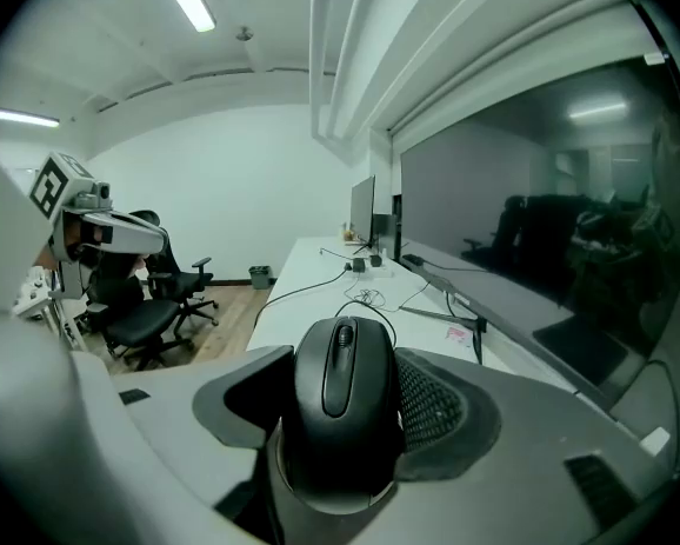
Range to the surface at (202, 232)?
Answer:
218.5 centimeters.
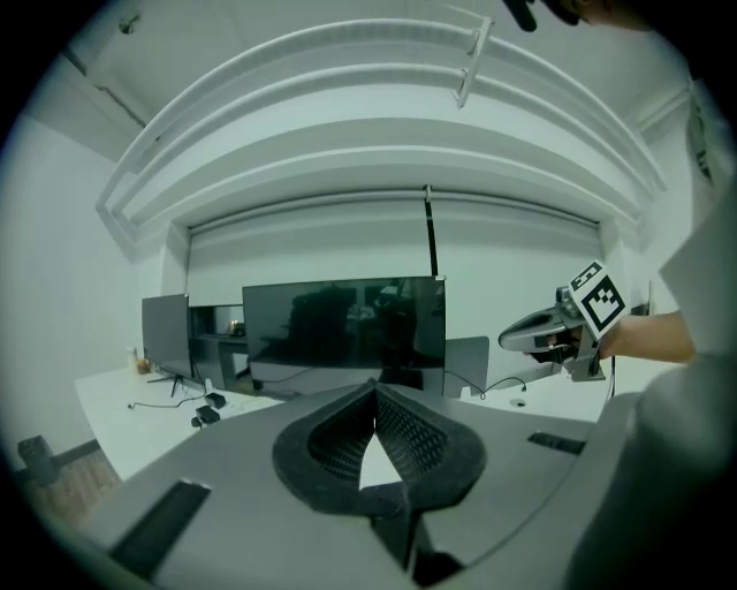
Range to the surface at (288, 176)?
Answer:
74.3 centimeters.
